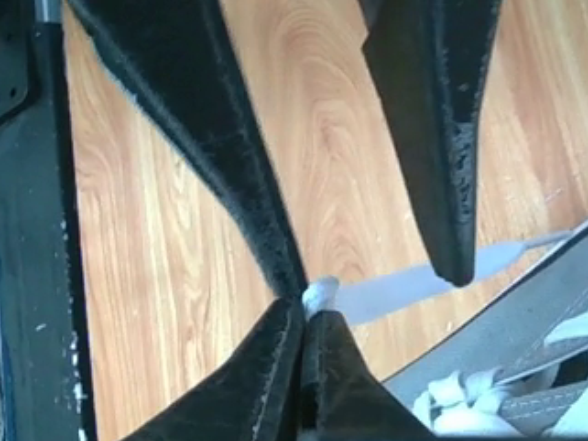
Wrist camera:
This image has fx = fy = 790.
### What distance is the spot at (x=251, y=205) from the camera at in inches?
The camera's distance to the spot at (x=251, y=205) comes out to 5.3 inches.

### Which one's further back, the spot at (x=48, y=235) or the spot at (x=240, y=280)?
For the spot at (x=48, y=235) versus the spot at (x=240, y=280), the deeper object is the spot at (x=48, y=235).

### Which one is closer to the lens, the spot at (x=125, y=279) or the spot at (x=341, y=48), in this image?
Of the spot at (x=125, y=279) and the spot at (x=341, y=48), nearest the camera position is the spot at (x=341, y=48).

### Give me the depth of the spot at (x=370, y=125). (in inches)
In this image, the depth of the spot at (x=370, y=125) is roughly 13.4 inches.

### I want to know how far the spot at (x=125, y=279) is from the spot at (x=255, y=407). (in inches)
From the spot at (x=125, y=279) to the spot at (x=255, y=407) it is 13.2 inches.

